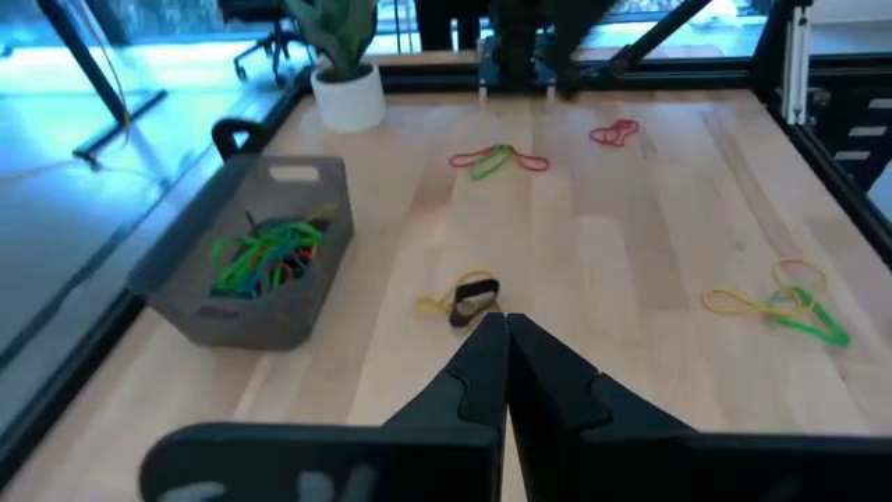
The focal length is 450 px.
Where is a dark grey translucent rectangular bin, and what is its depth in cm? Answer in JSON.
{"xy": [265, 188], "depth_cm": 51.0}
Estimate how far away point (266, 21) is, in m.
2.982
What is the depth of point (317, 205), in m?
0.515
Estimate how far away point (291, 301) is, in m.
0.369
